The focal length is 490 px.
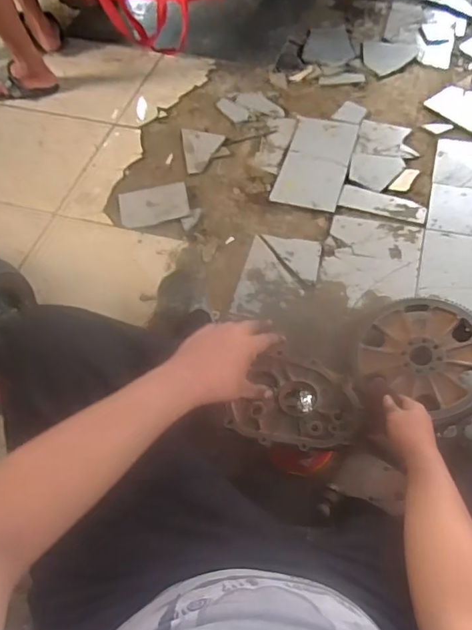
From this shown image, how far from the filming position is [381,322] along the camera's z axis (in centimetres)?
106.5

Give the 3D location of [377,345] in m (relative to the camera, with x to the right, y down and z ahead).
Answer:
(0.303, 0.069, 1.029)

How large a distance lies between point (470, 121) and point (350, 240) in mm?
583

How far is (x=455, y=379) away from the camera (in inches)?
37.68

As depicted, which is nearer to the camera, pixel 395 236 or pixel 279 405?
pixel 279 405

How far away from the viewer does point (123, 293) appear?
1239 mm

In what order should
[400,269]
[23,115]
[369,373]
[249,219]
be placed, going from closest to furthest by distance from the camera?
[369,373] < [400,269] < [249,219] < [23,115]

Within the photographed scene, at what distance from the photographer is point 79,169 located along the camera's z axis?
1513 millimetres

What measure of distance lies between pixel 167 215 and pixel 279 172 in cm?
34.0

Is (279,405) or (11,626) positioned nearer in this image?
(11,626)

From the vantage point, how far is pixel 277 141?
1.539 meters

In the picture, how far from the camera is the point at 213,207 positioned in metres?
1.396

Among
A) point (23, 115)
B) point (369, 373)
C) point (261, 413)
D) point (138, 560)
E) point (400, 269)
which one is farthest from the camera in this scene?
point (23, 115)

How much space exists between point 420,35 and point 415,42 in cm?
4.4

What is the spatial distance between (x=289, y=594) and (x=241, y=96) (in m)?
1.529

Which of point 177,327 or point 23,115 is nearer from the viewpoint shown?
point 177,327

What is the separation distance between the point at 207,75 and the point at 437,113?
71.4 centimetres

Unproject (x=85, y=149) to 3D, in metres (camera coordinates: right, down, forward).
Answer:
(-0.411, -0.443, 1.551)

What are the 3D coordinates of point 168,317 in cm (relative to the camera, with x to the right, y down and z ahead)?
(-13.2, 1.4, 103.2)

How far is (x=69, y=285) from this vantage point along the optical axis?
1239 mm

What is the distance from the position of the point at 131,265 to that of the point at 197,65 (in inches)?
31.27

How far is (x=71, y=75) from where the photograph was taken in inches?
66.71

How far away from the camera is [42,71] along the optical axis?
1.614 m
